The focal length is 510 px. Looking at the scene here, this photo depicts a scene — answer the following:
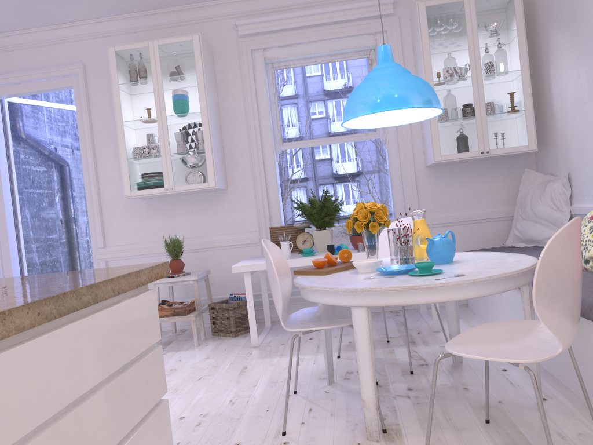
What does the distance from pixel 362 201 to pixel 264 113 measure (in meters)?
3.54

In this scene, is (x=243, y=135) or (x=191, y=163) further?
(x=243, y=135)

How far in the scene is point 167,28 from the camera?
4746 millimetres

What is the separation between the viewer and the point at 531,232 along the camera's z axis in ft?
13.2

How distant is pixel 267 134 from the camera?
4720 millimetres

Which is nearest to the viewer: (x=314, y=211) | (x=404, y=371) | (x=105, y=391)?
(x=105, y=391)

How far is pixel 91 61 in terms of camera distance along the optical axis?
4.82 m

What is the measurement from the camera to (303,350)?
355cm

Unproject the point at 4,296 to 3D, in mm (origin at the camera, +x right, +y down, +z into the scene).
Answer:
(-600, 152, 1057)

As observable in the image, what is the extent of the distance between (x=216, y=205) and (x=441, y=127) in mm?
2094

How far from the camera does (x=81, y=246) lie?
5.81 meters

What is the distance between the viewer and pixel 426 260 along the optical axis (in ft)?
8.73

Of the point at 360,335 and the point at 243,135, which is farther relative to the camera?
the point at 243,135

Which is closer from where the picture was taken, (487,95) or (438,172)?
(487,95)

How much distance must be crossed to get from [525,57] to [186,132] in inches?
111

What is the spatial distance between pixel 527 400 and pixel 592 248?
0.84 metres

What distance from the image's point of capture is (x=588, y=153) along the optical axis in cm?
352

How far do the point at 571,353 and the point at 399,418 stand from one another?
2.60 ft

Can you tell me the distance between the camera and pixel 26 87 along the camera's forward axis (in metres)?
4.94

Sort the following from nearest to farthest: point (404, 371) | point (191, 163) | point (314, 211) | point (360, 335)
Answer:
1. point (360, 335)
2. point (404, 371)
3. point (314, 211)
4. point (191, 163)

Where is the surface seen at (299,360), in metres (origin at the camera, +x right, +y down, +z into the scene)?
(0.02, 0.89, 3.33)

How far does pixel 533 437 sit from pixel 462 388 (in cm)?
58

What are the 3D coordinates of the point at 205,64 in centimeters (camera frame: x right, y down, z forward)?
(-78, -135, 440)
